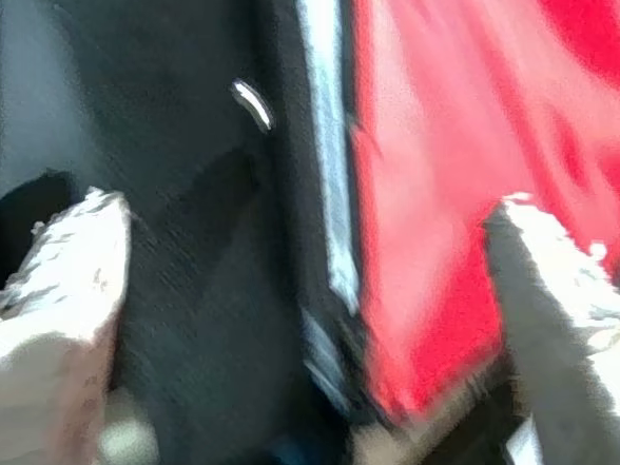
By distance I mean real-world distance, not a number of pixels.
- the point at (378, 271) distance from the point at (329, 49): 8.3 cm
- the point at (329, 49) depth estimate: 22.1 cm
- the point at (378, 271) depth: 25.6 cm
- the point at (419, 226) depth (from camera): 26.2 cm
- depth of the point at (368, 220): 24.8 cm
